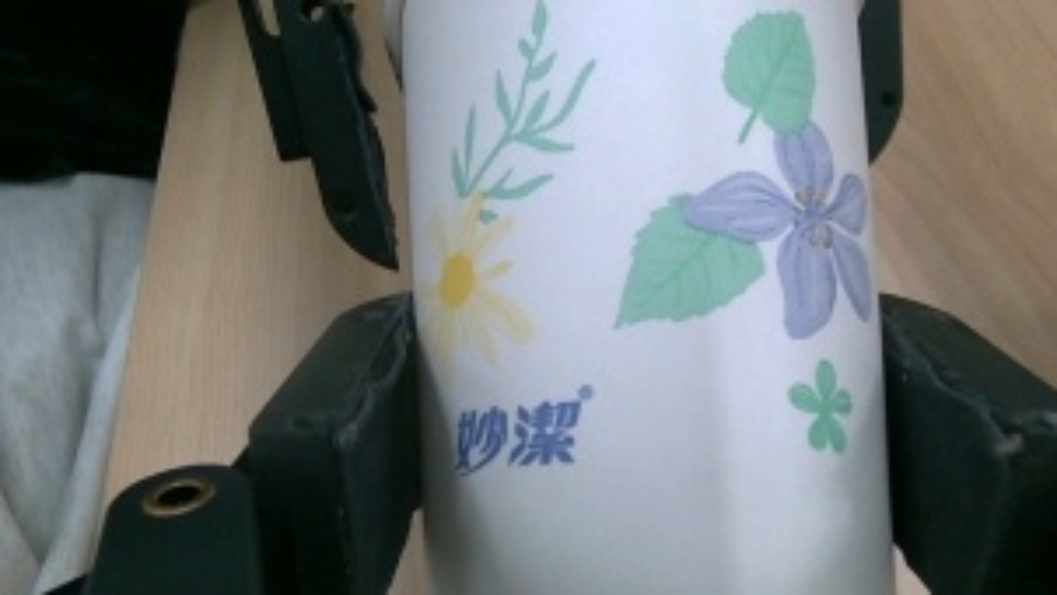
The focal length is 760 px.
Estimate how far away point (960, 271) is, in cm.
21.2
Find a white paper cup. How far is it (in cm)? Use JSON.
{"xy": [621, 22], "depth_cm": 7.4}
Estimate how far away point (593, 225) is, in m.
0.073
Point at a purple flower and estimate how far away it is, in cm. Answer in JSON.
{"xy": [743, 211], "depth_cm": 7.3}
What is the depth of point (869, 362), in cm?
7.8
